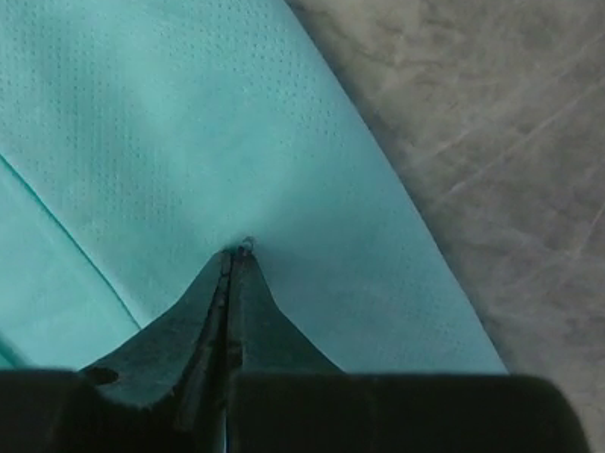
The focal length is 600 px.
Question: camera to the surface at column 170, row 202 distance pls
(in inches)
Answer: 5.6 inches.

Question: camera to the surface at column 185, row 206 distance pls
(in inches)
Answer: 5.6 inches.

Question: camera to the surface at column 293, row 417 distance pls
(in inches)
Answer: 1.3 inches.

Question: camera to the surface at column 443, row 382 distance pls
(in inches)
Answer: 1.4 inches.

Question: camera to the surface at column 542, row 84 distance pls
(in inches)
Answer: 4.8 inches.

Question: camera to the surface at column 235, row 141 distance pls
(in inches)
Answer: 5.2 inches.

